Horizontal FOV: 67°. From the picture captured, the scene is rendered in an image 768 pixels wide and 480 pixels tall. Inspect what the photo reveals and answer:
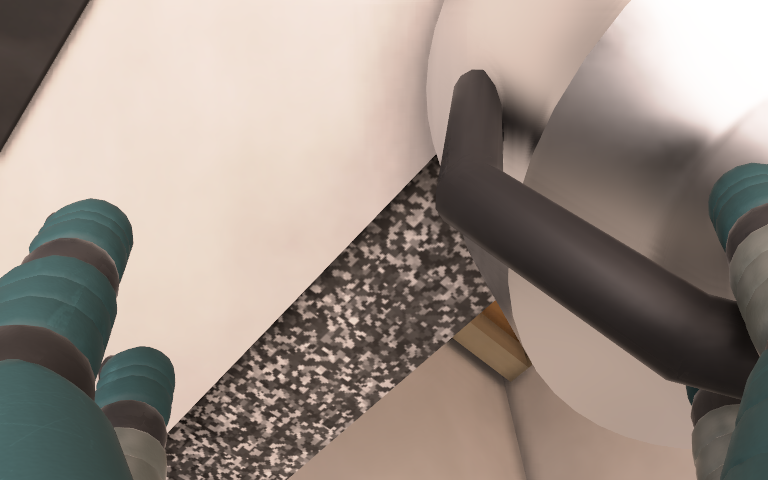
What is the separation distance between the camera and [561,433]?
3.944 ft

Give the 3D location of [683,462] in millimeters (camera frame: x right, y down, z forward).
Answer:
(488, 363, 952)

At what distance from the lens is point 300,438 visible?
436 millimetres

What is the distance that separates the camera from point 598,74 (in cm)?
14.3

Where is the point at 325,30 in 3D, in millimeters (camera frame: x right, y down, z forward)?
(-29, -104, 289)

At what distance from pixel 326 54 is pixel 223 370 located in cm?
21.9

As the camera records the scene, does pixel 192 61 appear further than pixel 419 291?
No

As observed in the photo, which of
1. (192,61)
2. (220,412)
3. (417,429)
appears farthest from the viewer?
(417,429)

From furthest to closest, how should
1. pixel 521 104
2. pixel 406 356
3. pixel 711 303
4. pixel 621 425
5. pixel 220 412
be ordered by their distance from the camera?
pixel 220 412
pixel 406 356
pixel 621 425
pixel 521 104
pixel 711 303

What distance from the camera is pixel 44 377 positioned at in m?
0.07

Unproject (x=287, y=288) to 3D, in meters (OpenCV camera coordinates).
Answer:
(-0.059, 0.030, 0.359)

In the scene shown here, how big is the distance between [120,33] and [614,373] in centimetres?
27.4

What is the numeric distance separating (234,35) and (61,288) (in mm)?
234

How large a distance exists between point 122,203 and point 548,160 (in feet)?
0.87

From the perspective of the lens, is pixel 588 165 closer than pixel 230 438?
Yes

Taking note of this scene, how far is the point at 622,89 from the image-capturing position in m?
0.14

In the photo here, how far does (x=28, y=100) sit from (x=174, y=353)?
17.4 cm

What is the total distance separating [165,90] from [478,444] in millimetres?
1032

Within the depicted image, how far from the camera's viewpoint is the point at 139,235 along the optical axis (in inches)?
13.56

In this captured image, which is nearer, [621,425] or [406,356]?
[621,425]

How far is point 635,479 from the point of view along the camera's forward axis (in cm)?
100.2

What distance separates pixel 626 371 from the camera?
0.19 meters

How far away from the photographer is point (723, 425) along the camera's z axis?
0.10 meters
